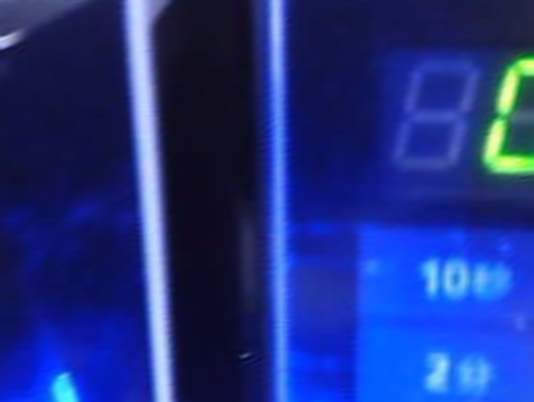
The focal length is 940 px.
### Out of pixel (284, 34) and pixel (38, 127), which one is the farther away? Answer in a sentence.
My answer is pixel (284, 34).

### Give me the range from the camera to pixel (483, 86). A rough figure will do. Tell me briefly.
Close to 12 cm.

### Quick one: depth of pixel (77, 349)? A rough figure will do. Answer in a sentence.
The depth is 10 cm.

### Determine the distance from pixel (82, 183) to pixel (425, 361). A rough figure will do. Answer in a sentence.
It's about 6 cm.

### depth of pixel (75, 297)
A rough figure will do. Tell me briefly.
About 10 cm from the camera.

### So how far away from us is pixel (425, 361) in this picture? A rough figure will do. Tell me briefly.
Depth: 13 cm.

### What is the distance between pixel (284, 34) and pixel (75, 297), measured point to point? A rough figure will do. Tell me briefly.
roughly 4 cm

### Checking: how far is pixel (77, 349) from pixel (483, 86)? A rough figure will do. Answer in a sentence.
The distance is about 6 cm.

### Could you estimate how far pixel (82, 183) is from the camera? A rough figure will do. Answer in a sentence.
It's 9 cm away.

